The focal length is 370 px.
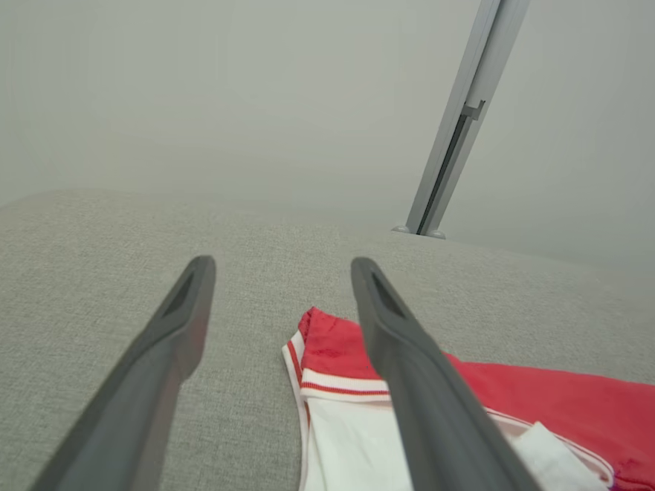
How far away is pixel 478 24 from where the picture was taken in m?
0.595

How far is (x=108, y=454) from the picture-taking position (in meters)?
0.053

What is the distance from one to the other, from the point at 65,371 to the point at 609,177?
90.3 centimetres

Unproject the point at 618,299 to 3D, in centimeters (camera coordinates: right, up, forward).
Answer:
(30.0, -5.6, 39.4)

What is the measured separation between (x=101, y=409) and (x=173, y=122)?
0.702m

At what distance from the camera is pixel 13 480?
149mm

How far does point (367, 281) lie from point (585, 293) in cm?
39.6

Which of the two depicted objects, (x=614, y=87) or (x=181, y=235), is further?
(x=614, y=87)

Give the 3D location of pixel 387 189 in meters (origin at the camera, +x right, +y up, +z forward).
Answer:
(0.118, 0.112, 0.736)

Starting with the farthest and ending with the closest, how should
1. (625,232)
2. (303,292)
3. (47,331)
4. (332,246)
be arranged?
(625,232) → (332,246) → (303,292) → (47,331)

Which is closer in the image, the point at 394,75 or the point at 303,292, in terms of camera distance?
the point at 303,292

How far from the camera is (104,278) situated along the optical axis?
27.5 centimetres

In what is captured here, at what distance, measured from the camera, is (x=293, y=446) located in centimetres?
19.1

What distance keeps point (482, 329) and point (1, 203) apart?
0.973 meters

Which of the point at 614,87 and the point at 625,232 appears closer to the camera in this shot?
the point at 614,87

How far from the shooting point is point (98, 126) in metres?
0.661

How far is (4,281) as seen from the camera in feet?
0.839

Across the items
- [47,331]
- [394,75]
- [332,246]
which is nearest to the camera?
[47,331]

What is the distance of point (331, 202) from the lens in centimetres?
74.6

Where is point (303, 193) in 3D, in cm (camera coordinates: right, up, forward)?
(-4.9, 10.6, 73.6)

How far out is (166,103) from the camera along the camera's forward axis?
2.108 ft

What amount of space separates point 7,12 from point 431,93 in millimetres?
753

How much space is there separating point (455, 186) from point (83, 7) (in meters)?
0.743
